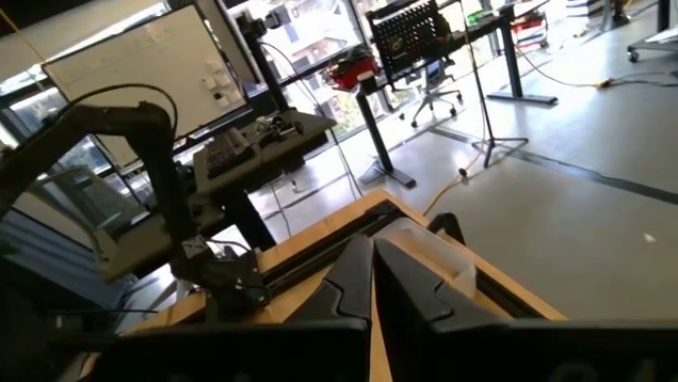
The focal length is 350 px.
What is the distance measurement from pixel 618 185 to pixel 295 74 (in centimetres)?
271.3

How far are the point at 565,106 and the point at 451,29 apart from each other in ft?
3.701

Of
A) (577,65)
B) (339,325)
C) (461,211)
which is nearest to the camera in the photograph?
(339,325)

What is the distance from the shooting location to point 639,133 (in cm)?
198.3

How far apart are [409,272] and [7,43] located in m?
3.680

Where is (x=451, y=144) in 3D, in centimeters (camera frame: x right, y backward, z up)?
(92.0, -281.4, 37.8)

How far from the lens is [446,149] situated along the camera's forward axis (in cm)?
276.1

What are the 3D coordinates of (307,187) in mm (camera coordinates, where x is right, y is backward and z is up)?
(-283, -3168, 33)

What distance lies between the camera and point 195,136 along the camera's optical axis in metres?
3.130

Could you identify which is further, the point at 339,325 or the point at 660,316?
the point at 660,316

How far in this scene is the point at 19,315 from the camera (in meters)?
0.415

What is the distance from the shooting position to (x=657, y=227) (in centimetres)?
143.6

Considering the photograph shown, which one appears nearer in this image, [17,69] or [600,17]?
[17,69]

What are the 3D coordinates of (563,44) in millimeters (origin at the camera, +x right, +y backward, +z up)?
(2377, -3593, 1553)

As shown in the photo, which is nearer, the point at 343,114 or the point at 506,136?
the point at 506,136

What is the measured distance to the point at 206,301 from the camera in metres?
0.724

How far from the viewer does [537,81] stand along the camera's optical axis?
3.114 meters

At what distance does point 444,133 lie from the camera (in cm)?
301.8

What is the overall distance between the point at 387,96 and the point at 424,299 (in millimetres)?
3666

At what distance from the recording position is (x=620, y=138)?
200.9 cm

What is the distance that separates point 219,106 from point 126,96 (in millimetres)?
702

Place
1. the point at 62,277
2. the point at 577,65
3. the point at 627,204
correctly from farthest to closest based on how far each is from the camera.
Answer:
1. the point at 577,65
2. the point at 62,277
3. the point at 627,204

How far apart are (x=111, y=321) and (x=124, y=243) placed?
194.2cm
